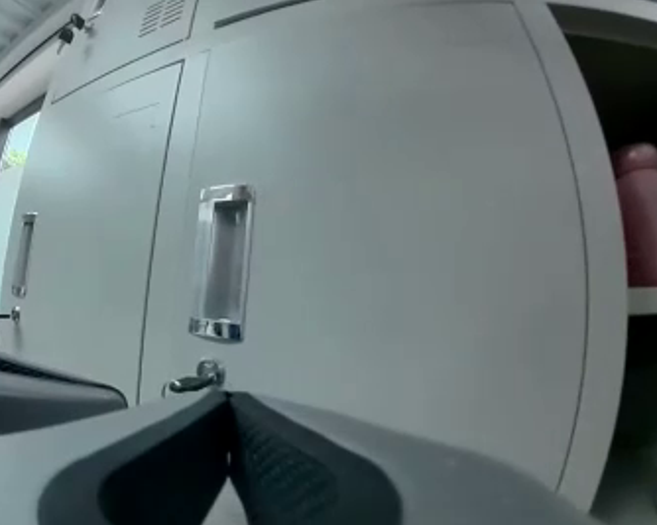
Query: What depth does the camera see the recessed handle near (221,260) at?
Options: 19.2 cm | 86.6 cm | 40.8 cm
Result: 19.2 cm
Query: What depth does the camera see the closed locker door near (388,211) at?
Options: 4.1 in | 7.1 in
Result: 7.1 in
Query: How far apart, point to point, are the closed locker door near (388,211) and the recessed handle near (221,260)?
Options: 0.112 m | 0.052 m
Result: 0.112 m
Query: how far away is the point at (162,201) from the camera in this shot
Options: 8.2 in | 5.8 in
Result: 8.2 in
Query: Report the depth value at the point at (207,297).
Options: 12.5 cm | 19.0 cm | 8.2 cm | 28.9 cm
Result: 19.0 cm
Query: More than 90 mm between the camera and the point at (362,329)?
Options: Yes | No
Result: Yes
